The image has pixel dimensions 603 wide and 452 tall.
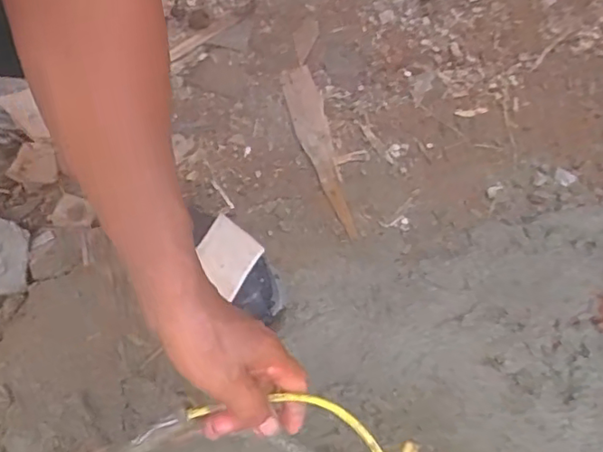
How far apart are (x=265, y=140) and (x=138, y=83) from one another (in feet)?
1.807

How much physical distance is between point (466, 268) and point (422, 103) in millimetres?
268

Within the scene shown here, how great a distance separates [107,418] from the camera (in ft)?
2.163

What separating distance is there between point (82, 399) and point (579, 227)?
67.2 centimetres

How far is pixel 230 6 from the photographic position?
3.144 ft

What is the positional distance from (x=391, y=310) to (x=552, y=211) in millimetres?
282

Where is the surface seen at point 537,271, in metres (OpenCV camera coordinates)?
(0.294, 0.058, 0.811)

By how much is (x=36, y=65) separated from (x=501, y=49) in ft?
2.736

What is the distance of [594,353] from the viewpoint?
0.759 meters

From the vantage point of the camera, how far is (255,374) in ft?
1.297

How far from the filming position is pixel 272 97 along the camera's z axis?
36.06 inches

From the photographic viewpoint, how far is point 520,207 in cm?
87.2

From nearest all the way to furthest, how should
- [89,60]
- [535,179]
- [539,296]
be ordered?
[89,60] < [539,296] < [535,179]

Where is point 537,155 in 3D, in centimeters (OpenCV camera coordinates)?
(33.7, -10.3, 93.3)

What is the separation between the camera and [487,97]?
94.5 centimetres

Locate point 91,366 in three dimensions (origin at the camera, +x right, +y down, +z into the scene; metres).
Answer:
(-0.250, 0.167, 0.687)

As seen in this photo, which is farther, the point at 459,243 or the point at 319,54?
the point at 319,54

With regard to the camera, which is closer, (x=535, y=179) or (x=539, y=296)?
(x=539, y=296)

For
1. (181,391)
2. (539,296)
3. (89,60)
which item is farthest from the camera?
(539,296)

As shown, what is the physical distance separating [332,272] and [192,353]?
1.410 ft

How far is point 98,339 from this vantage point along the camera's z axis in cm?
70.3

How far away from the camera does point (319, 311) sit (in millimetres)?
761

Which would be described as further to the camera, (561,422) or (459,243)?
(459,243)
